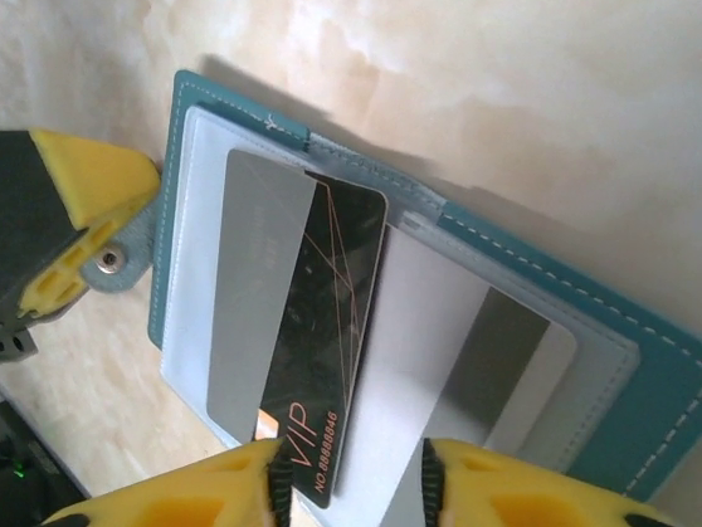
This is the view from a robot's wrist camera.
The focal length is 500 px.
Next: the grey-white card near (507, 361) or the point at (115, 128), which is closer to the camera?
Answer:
grey-white card near (507, 361)
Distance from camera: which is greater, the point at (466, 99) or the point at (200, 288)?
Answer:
point at (200, 288)
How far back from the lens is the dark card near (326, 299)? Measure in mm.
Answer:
119
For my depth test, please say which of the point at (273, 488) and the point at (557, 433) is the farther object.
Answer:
point at (557, 433)
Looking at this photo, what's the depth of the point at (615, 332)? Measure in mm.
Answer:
86
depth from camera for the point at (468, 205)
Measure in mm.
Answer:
105
